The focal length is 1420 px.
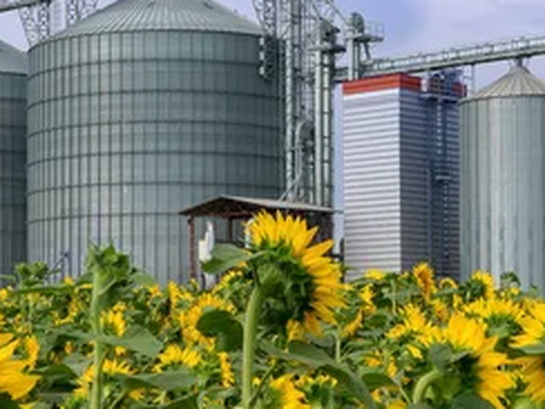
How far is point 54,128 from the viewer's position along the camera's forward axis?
177ft

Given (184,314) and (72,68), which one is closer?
(184,314)

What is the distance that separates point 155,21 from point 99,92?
11.2 ft

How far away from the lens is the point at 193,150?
52.8m

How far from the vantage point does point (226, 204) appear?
1818 inches

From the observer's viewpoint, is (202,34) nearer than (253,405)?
No

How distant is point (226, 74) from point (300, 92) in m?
3.07

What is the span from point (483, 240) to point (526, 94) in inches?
208

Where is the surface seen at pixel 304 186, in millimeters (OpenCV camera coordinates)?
(1202, -673, 53714)

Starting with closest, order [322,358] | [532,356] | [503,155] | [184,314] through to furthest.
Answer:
[322,358]
[532,356]
[184,314]
[503,155]

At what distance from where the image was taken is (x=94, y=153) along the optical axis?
53.0m

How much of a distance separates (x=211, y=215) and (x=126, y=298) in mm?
41730

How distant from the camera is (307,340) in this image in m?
2.75

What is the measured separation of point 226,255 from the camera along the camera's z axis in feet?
8.48

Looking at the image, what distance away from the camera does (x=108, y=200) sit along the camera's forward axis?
52.5 m

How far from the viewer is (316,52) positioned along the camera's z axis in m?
53.9

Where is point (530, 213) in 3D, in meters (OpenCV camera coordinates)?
(8.84, 0.30, 50.03)

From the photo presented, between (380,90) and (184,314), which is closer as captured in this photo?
(184,314)

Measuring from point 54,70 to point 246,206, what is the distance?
40.8ft

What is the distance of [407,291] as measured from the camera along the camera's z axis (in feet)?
25.9

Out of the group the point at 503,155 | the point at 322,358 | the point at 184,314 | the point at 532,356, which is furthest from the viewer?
the point at 503,155

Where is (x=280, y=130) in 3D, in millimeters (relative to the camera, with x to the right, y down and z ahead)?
(290, -2828, 54784)

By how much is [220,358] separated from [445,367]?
1.09 m
